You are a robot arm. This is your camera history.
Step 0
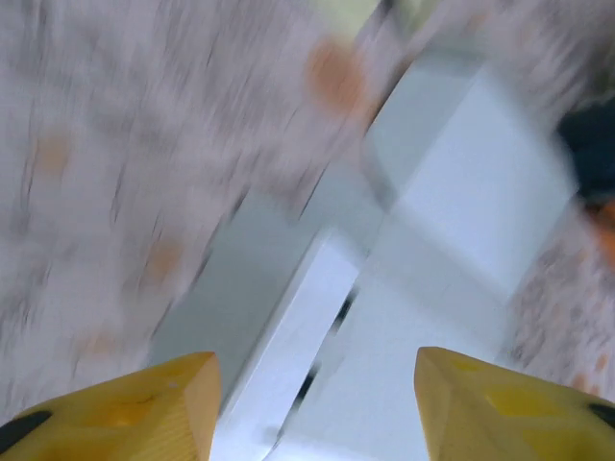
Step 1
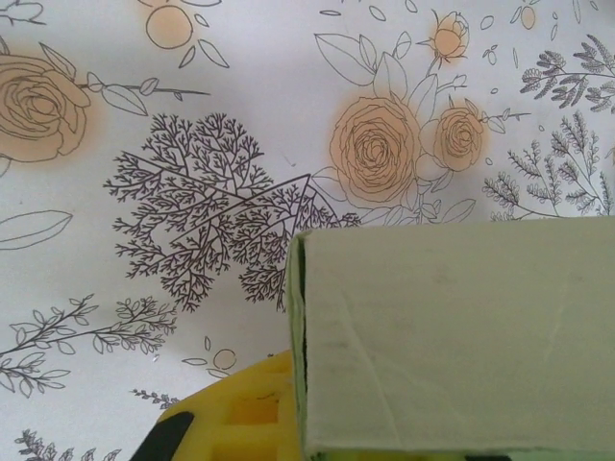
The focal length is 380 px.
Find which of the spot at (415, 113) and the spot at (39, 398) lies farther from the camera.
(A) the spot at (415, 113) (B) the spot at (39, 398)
(A) the spot at (415, 113)
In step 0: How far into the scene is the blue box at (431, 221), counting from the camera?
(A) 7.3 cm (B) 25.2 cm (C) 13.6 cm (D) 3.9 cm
(B) 25.2 cm
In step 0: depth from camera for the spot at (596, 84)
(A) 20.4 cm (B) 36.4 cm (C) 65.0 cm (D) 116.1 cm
(B) 36.4 cm
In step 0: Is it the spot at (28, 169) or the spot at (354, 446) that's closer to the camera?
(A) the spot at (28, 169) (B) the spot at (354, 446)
(A) the spot at (28, 169)
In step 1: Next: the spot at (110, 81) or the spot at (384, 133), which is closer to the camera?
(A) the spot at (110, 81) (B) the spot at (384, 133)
(A) the spot at (110, 81)
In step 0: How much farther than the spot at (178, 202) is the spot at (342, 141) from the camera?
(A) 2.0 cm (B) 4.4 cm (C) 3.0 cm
(B) 4.4 cm
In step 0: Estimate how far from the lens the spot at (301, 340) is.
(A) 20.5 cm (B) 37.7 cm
(A) 20.5 cm
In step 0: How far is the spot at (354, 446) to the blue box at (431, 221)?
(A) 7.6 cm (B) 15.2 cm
(B) 15.2 cm
